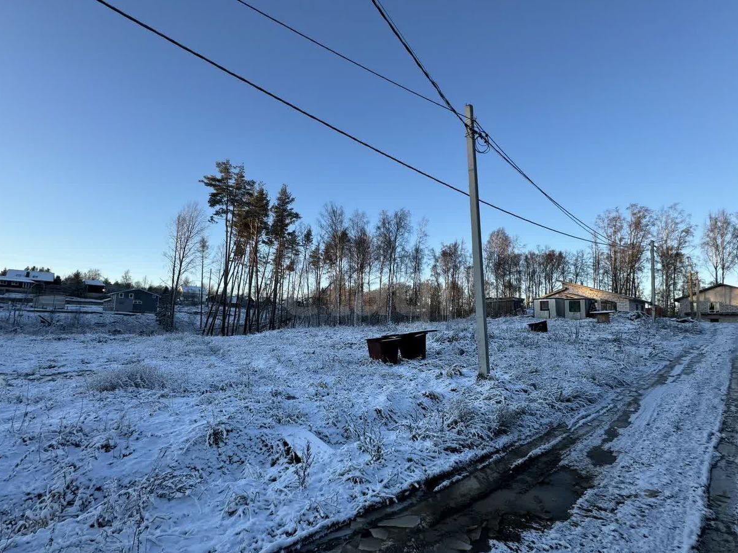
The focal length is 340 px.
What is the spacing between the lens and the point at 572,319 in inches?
1367

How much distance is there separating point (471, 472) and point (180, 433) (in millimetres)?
3674

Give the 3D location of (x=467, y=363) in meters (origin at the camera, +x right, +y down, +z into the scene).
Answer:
(2.91, 2.57, 9.95)

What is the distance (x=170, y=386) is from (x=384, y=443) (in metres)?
4.67

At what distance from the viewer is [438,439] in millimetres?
4731

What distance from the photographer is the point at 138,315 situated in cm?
4250

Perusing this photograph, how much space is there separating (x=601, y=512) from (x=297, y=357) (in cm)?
946

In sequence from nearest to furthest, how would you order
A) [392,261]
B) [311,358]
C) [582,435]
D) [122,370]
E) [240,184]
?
[582,435]
[122,370]
[311,358]
[240,184]
[392,261]

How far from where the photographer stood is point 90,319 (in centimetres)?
3532

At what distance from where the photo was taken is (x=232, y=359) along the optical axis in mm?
11840

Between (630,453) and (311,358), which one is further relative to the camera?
(311,358)

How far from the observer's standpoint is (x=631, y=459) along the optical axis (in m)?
4.16

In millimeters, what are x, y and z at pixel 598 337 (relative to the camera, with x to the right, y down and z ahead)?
(11799, 3132, 17395)

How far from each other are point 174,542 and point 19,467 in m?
2.16

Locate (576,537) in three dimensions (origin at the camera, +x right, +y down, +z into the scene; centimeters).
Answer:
(166, 210, 271)

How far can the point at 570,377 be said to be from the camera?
830 cm

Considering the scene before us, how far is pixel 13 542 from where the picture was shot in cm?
245

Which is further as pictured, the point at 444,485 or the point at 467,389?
the point at 467,389

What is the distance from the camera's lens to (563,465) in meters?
4.13

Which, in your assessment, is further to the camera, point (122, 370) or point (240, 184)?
point (240, 184)

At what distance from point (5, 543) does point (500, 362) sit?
10.1 metres

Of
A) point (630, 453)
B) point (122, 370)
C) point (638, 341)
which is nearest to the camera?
point (630, 453)

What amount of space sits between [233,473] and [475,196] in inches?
296
